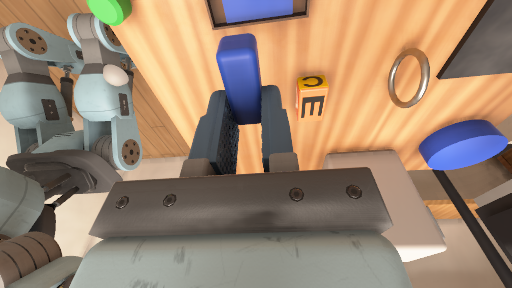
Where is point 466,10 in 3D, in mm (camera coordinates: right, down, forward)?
(287, -182, 264)

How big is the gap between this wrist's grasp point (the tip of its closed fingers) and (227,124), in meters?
0.028

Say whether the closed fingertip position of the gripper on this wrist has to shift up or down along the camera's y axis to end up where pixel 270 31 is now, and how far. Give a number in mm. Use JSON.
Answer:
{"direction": "up", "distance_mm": 145}

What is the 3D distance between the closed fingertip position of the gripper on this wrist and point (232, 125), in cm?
1.8

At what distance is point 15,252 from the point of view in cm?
34.8

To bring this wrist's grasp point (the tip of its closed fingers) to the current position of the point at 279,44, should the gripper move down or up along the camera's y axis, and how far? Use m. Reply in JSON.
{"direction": "up", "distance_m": 0.134}

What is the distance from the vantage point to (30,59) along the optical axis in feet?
2.485

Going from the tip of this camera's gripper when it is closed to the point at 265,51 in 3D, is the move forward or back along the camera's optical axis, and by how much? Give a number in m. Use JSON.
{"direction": "forward", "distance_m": 0.182}

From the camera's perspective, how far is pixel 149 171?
82.82 inches

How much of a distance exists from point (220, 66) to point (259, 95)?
2.6 cm

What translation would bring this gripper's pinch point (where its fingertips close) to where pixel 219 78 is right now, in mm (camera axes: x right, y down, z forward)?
(-62, -97, 222)

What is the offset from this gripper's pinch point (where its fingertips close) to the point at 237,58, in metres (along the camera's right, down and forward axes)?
(-0.004, -0.018, -0.039)

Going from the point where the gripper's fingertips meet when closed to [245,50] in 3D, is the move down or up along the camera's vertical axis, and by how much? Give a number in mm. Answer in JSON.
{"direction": "up", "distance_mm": 21}

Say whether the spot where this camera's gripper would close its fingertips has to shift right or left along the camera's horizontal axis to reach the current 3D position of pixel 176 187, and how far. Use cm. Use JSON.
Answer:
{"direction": "left", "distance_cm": 2.4}

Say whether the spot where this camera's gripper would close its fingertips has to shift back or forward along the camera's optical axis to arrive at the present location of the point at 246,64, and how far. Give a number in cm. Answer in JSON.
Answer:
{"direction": "back", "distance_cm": 3.6}

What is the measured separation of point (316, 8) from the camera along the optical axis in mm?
264

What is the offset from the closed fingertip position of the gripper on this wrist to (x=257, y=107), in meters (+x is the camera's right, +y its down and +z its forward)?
(0.006, 0.001, -0.015)

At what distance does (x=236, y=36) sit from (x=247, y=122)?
4.8 centimetres

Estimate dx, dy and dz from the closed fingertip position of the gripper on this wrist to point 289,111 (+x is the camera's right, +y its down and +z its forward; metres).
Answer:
(0.076, -0.047, 0.283)

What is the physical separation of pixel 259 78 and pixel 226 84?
1.8cm
